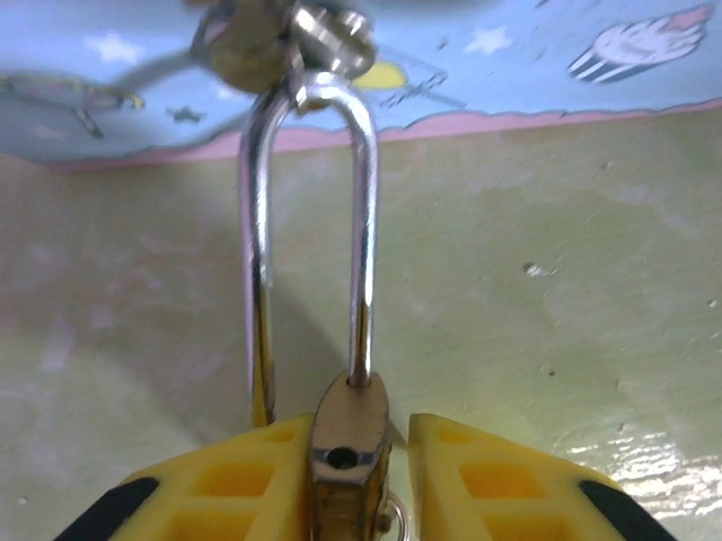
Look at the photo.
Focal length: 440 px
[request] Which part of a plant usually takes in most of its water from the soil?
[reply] The roots usually take in most of a plant's water from the soil.
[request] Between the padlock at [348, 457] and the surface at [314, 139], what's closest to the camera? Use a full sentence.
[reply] Between the padlock at [348, 457] and the surface at [314, 139], the one closer to the camera is the padlock at [348, 457].
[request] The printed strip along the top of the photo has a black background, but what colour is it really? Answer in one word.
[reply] Blue
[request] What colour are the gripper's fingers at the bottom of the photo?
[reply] The gripper's fingers are yellow.
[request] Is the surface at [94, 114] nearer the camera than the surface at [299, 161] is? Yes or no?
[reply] Yes
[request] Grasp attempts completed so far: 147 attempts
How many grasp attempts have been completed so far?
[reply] 147 attempts
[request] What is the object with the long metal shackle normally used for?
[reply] It is normally used to lock something shut so that it can't be opened without a key or code.
